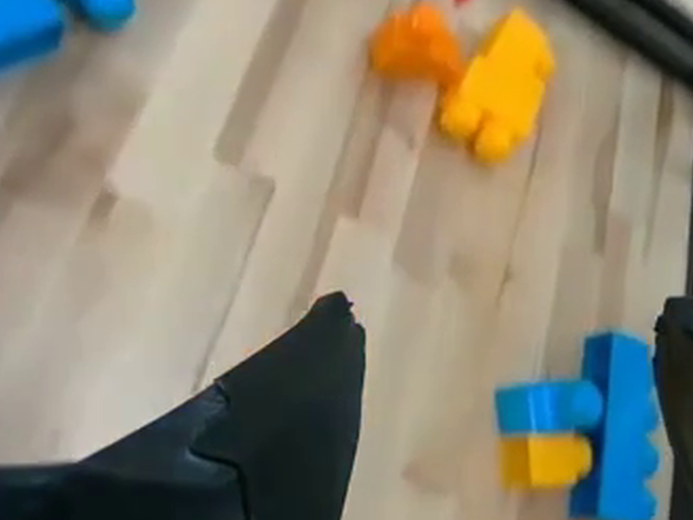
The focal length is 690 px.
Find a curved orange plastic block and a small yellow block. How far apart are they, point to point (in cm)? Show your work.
Curved orange plastic block: at (413, 49), depth ≈ 46.7 cm
Small yellow block: at (544, 457), depth ≈ 43.3 cm
Difference in the image plane ≈ 27.9 cm
Depth difference = 46.7 - 43.3 = 3.4 cm
Straight-line distance = √(difference in the image plane² + depth difference²) = √(27.9² + 3.4²) = 28.1 cm
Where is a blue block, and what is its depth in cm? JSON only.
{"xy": [609, 495], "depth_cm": 45.3}
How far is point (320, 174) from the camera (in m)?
0.442
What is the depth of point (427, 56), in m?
0.476
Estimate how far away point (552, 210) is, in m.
0.541
